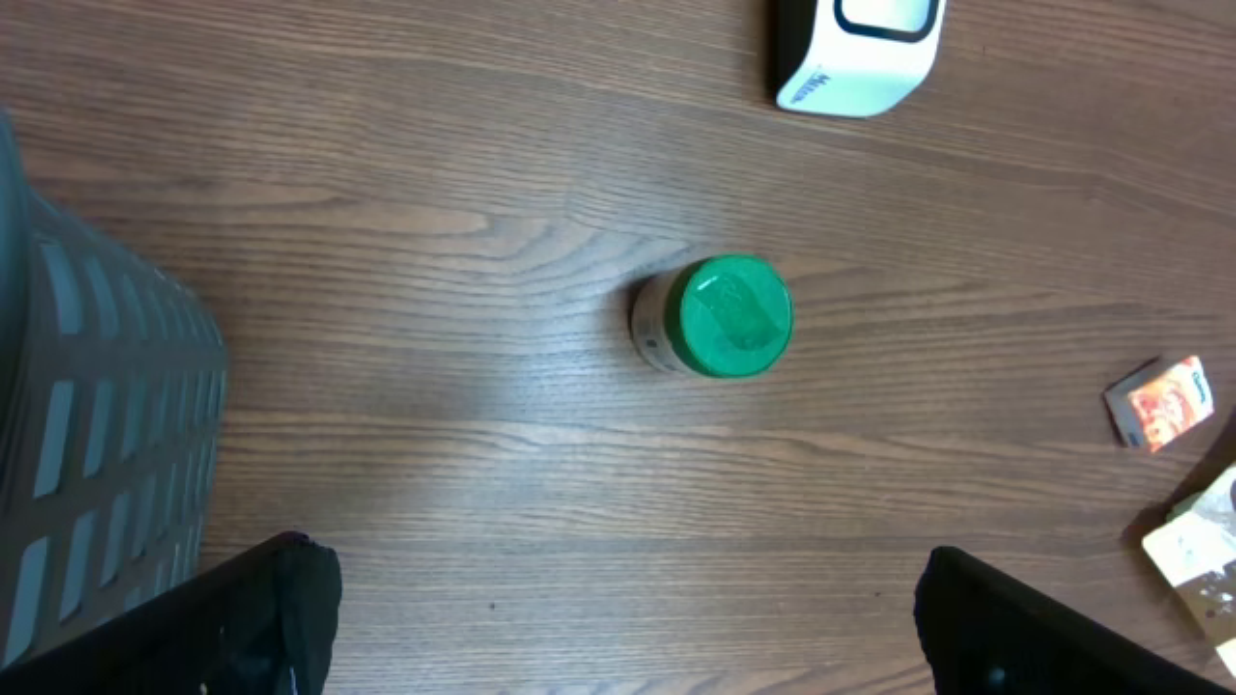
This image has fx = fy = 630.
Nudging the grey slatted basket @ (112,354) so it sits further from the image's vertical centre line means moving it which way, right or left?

left

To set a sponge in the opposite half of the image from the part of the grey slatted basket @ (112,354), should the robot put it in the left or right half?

right

